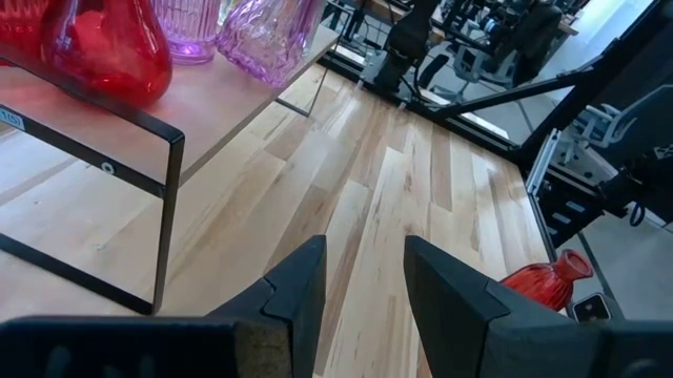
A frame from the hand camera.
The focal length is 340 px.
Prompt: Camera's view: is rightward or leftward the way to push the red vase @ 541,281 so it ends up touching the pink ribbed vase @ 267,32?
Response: leftward

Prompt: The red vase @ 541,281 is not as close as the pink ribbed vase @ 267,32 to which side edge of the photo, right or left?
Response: left

